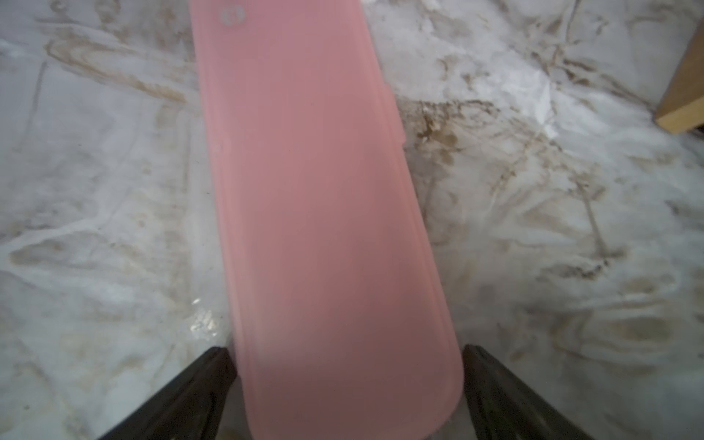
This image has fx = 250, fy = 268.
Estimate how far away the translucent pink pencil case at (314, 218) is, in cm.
10.8
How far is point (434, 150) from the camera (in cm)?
11.7
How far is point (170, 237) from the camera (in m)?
0.107
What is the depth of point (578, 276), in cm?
10.7
